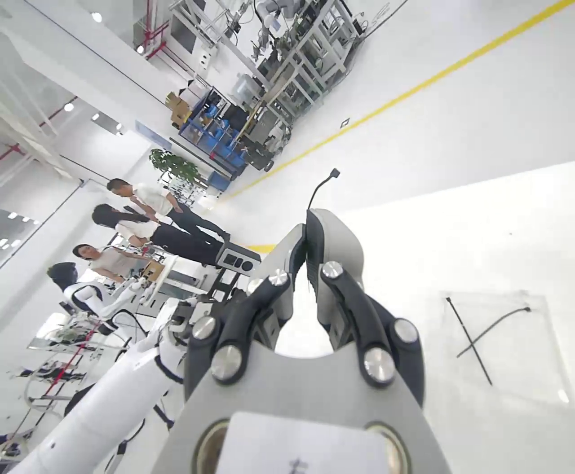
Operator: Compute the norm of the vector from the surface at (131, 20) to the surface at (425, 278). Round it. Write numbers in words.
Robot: Seven hundred thirty centimetres.
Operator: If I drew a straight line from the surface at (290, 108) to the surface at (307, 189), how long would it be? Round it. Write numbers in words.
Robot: Two hundred forty-three centimetres.
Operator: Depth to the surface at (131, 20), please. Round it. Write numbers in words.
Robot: Four hundred thirty-eight centimetres.
